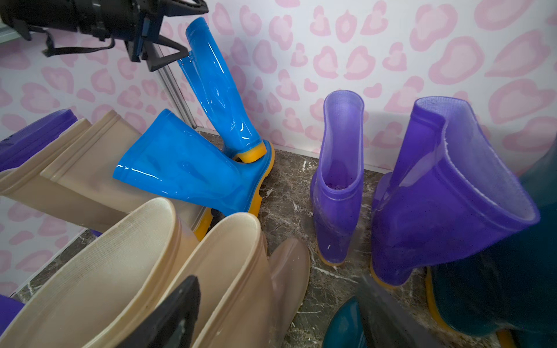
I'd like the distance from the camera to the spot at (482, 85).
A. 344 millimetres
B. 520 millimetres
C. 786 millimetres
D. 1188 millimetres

A.

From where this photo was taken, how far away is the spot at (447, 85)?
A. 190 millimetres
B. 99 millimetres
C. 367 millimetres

C.

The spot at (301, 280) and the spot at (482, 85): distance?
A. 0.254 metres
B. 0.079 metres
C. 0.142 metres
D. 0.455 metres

D.

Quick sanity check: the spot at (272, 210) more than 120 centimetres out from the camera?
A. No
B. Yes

A.

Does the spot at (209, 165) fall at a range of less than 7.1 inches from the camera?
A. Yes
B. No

B.

